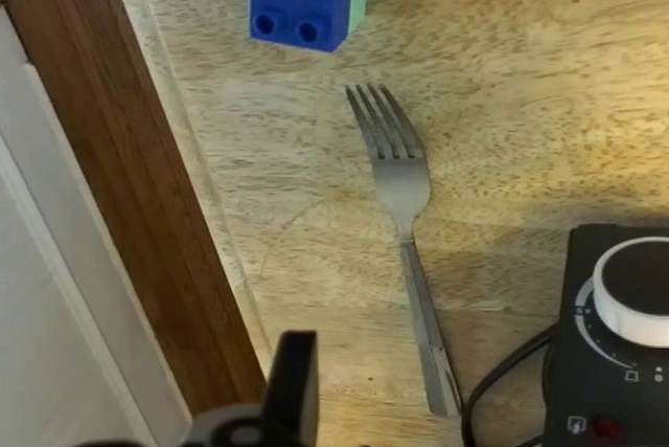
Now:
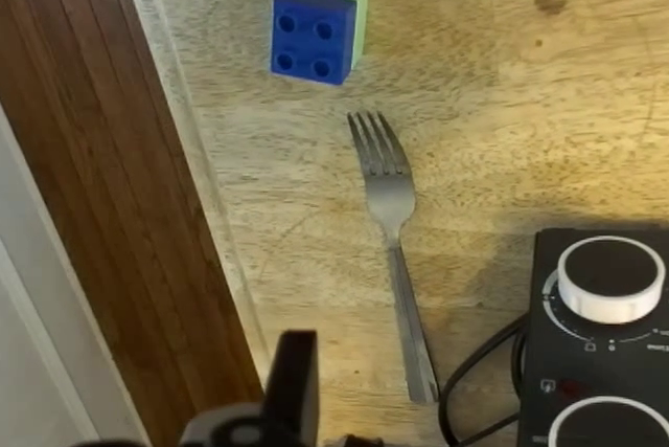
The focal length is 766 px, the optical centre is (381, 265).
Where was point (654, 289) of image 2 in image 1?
out of view
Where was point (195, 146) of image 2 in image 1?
[183, 125]
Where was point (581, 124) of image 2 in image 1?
[628, 98]
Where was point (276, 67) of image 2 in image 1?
[256, 31]
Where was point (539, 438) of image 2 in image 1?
out of view
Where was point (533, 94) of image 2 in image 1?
[569, 62]
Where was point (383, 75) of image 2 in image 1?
[389, 41]
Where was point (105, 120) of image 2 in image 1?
[143, 97]
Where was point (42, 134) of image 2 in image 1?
[81, 111]
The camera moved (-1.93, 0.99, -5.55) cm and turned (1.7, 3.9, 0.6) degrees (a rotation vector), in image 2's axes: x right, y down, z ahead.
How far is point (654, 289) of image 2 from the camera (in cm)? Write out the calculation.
In image 1: out of view, so can't triangulate
Depth ≈ 30.6 cm
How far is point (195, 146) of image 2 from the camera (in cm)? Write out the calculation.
In image 1: (183, 125)
Lens distortion: small
Corrected for the turn = (183, 125) rotated by (-1.7, -3.9, -0.6) degrees = (126, 148)
Disparity in x = 126 − 195 = -69 px
Pixels from centre = 126 − 381 = -255 px
Depth = (focal length × move right − pixels from centre × move ahead) / disparity = (766 × (-1.93) − (-255) × (-5.55)) / (-69) = (-1478.38 − 1415.25) / (-69) = -2893.63 / (-69) = 41.9 cm
